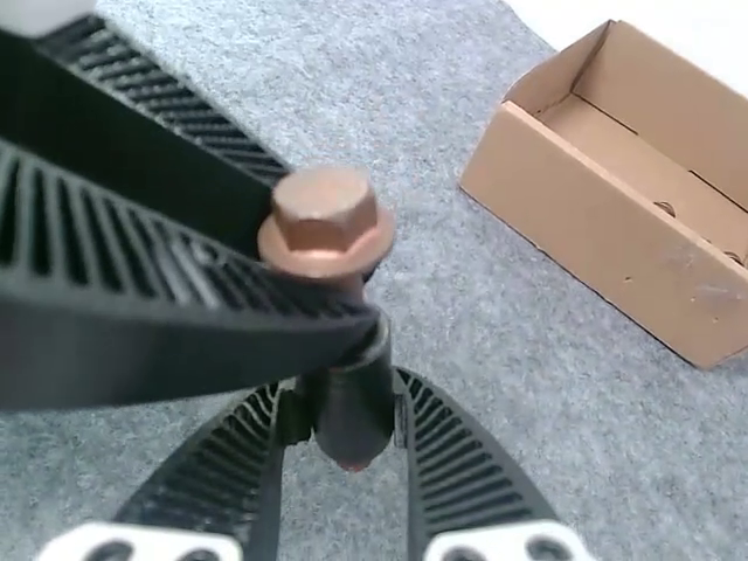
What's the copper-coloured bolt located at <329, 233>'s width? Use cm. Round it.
2 cm
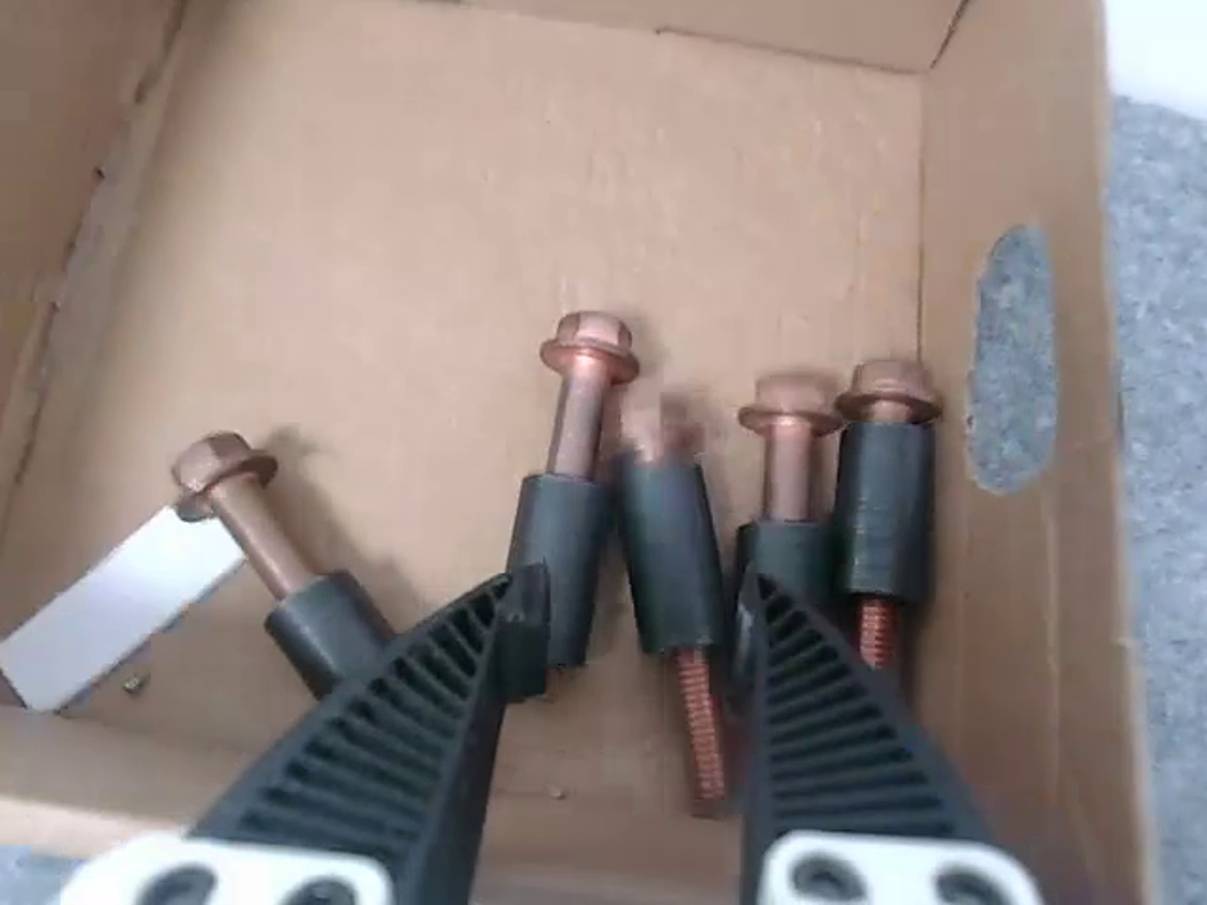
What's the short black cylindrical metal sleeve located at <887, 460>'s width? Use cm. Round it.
2 cm
